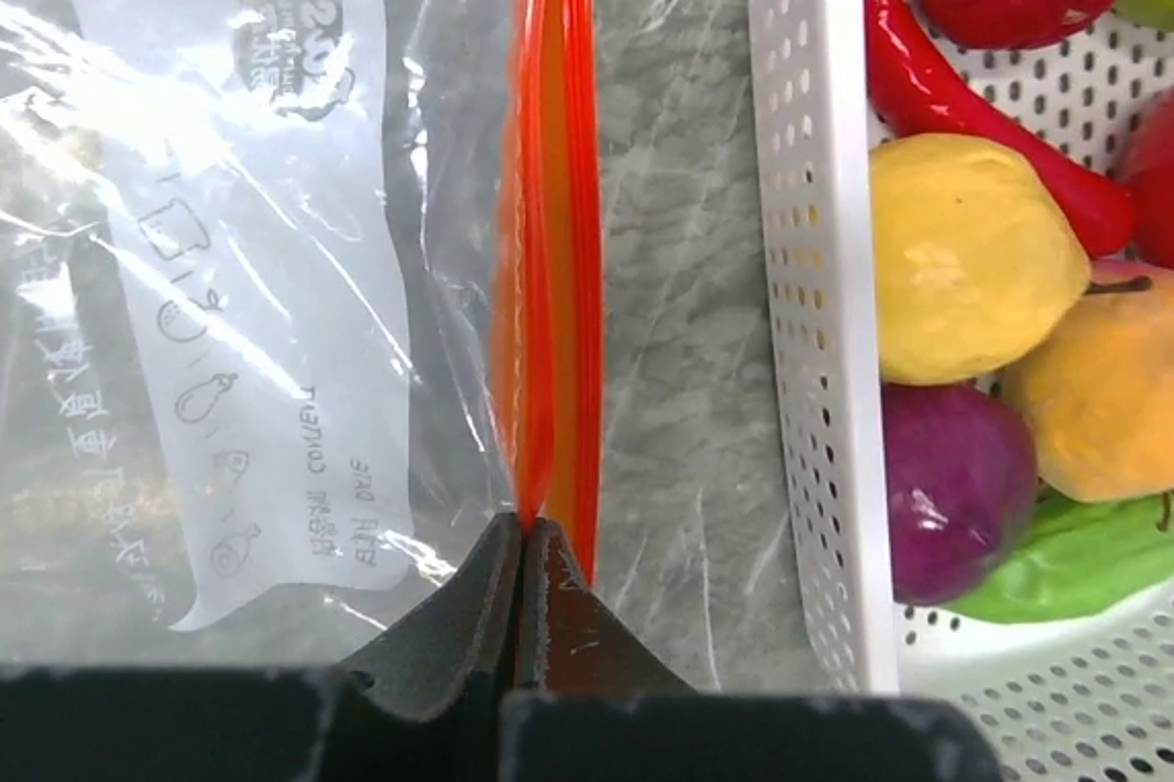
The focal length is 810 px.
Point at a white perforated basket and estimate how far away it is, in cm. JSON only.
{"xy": [1103, 707], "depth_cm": 31.5}
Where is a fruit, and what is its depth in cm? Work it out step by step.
Location: (984, 265)
Edge pixels: (975, 137), (987, 371)
Size in the image = √((987 - 975)² + (371 - 137)²) = 234 px
Physical size ≈ 6.5 cm
Depth = focal length × physical size / size in the image = 810 × 6.5 / 234 = 22.5 cm
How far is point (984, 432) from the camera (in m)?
0.250
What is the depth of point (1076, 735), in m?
0.305
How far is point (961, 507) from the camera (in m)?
0.243
